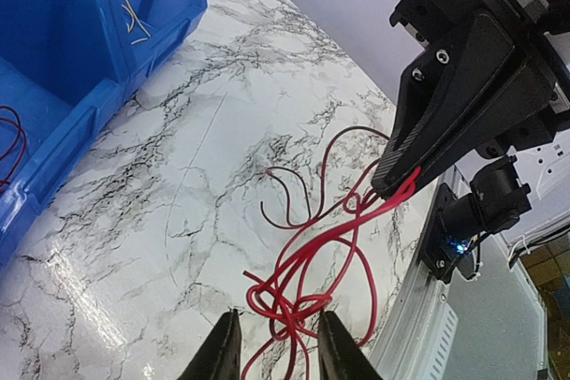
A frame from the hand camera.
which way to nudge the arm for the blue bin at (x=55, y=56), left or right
For the blue bin, it's left.

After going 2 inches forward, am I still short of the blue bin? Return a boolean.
True

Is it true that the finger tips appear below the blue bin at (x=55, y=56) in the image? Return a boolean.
True.

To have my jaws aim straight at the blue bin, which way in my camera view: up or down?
The gripper should go up.

